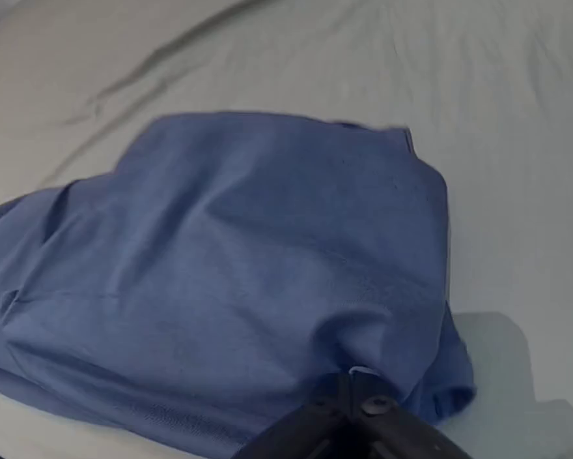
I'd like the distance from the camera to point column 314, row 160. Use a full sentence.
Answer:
From where the picture was taken, point column 314, row 160 is about 14.7 cm away.
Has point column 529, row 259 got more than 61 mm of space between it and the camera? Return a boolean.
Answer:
True
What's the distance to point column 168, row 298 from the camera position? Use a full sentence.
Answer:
From where the picture was taken, point column 168, row 298 is about 13.5 cm away.
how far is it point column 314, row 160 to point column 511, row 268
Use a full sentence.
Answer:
A straight line from point column 314, row 160 to point column 511, row 268 would be 10.5 cm long.
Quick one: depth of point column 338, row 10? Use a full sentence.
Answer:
Seen from the camera, point column 338, row 10 lies at a depth of 30.2 cm.
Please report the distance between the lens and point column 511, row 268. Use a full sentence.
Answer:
Looking through the camera, point column 511, row 268 is about 15.0 cm away.
